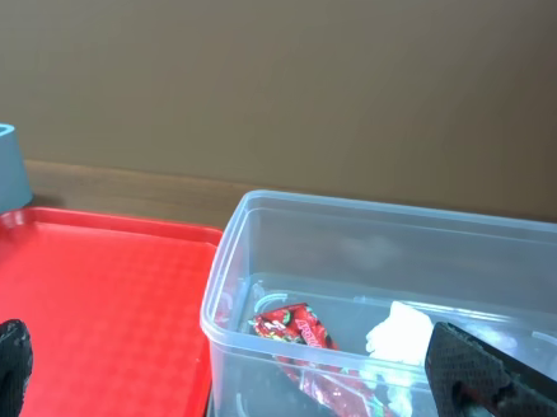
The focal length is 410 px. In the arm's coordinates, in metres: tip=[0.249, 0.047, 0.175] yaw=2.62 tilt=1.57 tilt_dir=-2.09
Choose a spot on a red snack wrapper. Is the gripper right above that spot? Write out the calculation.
Red snack wrapper: at (290, 324)
Where the gripper would land: below the image
Gap right in the image ≈ 0.057 m
Gap up in the image ≈ 0.192 m
Image right, in the arm's axes = (cos(yaw), sin(yaw)) = (cos(2.62), sin(2.62)) = (-0.867, 0.498)
Image up, in the arm's axes = (-sin(yaw), cos(yaw)) = (-0.498, -0.867)
Move = gap right · image right + gap up · image up = 0.057 · (-0.867, 0.498) + 0.192 · (-0.498, -0.867) = (-0.145, -0.138) m
Target = tip + move = (0.249, 0.047) + (-0.145, -0.138) = (0.104, -0.091) m
Length of the move = √((-0.145)² + (-0.138)²) = 0.200 m
Lined up (within 0.02 m)? 0.200 ≥ 0.02, so no
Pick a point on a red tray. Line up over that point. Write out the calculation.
Red tray: at (96, 275)
Where the gripper would land: below the image
Gap right in the image ≈ -0.128 m
Gap up in the image ≈ 0.265 m
Image right, in the arm's axes = (cos(yaw), sin(yaw)) = (cos(2.62), sin(2.62)) = (-0.867, 0.498)
Image up, in the arm's axes = (-sin(yaw), cos(yaw)) = (-0.498, -0.867)
Move = gap right · image right + gap up · image up = -0.128 · (-0.867, 0.498) + 0.265 · (-0.498, -0.867) = (-0.021, -0.293) m
Target = tip + move = (0.249, 0.047) + (-0.021, -0.293) = (0.228, -0.246) m
Length of the move = √((-0.021)² + (-0.293)²) = 0.294 m
Lined up to begin with (within 0.02 m)? 0.294 ≥ 0.02, so no
